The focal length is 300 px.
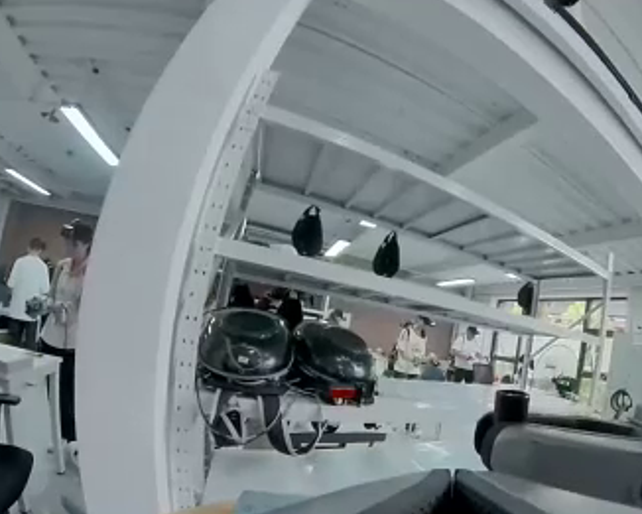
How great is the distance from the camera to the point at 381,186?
1.21 metres

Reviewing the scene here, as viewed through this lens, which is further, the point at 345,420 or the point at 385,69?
the point at 385,69

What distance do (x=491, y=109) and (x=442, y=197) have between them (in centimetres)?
114.4

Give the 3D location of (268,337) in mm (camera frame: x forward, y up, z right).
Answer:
(943, -241, -167)

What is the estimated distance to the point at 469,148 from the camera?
2071mm

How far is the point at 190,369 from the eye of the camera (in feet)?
2.66

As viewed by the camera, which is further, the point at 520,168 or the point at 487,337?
the point at 487,337

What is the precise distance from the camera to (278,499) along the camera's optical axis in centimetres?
33.5

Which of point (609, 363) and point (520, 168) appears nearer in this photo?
point (520, 168)

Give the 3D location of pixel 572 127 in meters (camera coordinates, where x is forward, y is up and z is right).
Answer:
(1.275, 0.841, 1.317)

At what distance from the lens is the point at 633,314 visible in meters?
2.66

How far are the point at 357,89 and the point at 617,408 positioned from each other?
289.4 cm

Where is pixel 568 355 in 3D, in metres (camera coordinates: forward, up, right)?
(3.655, -1.585, 4.086)

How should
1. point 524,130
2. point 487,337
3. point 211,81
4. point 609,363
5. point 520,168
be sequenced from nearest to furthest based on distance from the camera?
point 211,81
point 524,130
point 520,168
point 609,363
point 487,337

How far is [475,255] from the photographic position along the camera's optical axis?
1.67 metres

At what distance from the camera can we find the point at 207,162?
0.82 metres

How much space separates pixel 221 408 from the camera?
0.77 meters

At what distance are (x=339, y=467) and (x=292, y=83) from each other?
2413mm

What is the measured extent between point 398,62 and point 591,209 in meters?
2.29

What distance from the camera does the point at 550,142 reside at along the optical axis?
1.73 metres

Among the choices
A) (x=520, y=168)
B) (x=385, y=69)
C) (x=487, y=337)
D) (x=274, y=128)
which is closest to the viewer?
(x=274, y=128)

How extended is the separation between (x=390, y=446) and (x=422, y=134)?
2.26 metres

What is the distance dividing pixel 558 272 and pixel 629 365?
114.71 inches
